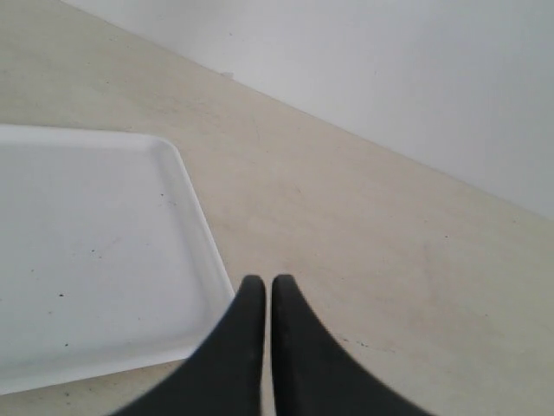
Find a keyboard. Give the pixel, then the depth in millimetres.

no keyboard in view

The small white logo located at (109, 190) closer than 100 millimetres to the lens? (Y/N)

small white logo not visible

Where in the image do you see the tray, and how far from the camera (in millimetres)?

(86, 261), 323 millimetres

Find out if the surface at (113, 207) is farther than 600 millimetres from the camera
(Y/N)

N

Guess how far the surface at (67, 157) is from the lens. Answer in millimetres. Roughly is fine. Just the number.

408

